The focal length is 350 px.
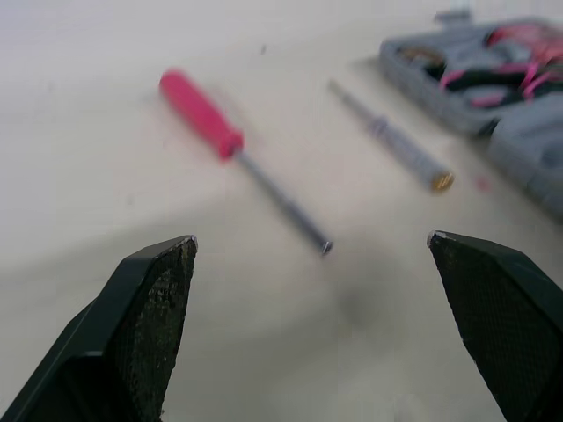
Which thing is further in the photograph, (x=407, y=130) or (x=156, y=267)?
(x=407, y=130)

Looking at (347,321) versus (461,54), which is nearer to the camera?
(347,321)

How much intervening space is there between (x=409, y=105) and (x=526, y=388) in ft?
0.69

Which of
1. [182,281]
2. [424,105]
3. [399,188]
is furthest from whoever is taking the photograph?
[424,105]

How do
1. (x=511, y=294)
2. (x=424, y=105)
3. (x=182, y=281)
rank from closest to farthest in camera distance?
(x=511, y=294), (x=182, y=281), (x=424, y=105)

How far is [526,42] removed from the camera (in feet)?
0.97

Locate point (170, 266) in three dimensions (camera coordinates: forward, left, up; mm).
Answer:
(81, 26, -13)

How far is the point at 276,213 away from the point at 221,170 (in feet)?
0.14

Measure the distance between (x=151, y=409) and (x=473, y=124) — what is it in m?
0.24

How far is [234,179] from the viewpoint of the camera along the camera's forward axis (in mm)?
182

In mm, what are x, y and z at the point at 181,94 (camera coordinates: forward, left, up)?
(213, 63, 74)

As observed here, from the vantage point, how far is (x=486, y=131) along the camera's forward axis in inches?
8.73

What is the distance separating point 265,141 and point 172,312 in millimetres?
139

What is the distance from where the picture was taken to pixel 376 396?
115 mm

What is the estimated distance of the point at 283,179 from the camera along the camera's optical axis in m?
0.18

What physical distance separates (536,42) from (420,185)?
21.7 centimetres

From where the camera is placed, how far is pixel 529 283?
0.07 meters

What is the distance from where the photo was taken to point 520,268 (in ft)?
0.23

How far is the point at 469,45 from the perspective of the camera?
0.30m

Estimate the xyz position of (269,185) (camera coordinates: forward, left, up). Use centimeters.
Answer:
(18.1, 0.7, 1.4)

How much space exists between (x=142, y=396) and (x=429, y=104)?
0.799ft

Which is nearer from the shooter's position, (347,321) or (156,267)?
(156,267)

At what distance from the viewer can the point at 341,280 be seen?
14.7cm
